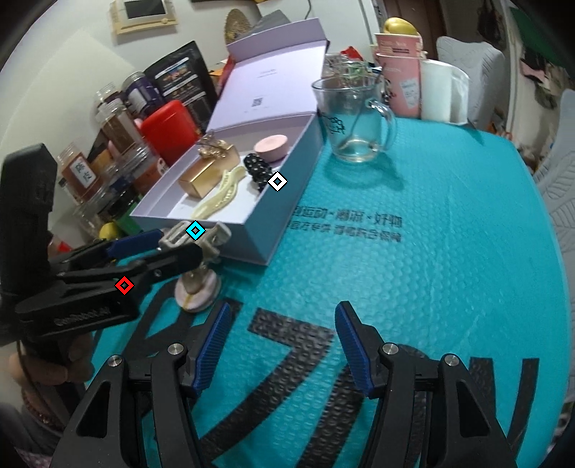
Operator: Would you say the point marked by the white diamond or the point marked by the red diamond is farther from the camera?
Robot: The point marked by the white diamond
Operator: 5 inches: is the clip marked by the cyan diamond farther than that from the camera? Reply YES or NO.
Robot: YES
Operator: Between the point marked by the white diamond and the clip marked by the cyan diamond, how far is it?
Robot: 3.6 inches
